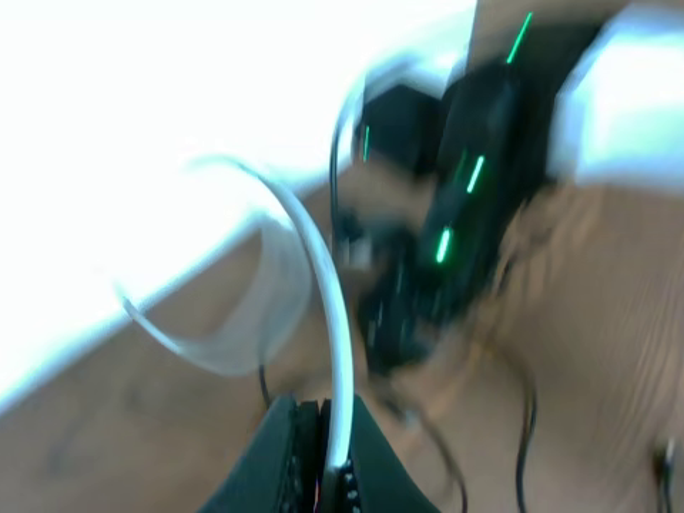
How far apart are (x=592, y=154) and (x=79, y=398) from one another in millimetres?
514

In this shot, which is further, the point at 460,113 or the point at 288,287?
the point at 288,287

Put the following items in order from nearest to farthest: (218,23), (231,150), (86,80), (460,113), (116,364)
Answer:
(460,113) → (86,80) → (218,23) → (116,364) → (231,150)

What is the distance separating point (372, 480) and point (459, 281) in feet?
0.93

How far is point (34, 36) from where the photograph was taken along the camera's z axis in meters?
0.33

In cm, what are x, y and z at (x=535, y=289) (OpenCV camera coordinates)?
(23.4, 4.1, 57.5)

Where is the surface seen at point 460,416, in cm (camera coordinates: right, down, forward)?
(11.9, 16.2, 47.3)

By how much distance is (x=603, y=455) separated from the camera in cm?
45.0

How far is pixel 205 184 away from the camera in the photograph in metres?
0.55

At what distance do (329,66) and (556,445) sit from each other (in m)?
0.51

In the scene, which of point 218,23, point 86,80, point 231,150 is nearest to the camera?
point 86,80

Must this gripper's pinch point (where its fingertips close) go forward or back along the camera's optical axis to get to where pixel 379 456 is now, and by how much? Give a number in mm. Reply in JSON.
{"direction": "back", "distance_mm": 26}

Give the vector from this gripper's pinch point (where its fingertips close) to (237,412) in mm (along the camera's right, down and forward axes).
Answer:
(-103, 127, 377)

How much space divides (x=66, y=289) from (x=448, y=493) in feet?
1.42

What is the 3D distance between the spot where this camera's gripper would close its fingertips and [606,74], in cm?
20.9

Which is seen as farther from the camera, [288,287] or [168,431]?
[288,287]

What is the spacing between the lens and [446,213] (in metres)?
0.31

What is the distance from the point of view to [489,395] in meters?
0.49

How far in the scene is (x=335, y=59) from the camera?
606 millimetres

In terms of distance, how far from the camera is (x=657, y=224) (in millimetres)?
647

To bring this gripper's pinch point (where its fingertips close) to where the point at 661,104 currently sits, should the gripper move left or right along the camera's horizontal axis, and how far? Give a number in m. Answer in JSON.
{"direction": "right", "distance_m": 0.144}

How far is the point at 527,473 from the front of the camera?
0.44 meters

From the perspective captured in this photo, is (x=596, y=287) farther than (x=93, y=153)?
Yes

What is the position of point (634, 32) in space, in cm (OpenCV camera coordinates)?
(14.1, -10.8, 22.9)

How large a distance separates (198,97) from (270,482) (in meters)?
0.48

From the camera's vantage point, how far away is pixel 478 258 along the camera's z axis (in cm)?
32.3

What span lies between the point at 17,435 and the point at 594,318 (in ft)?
2.10
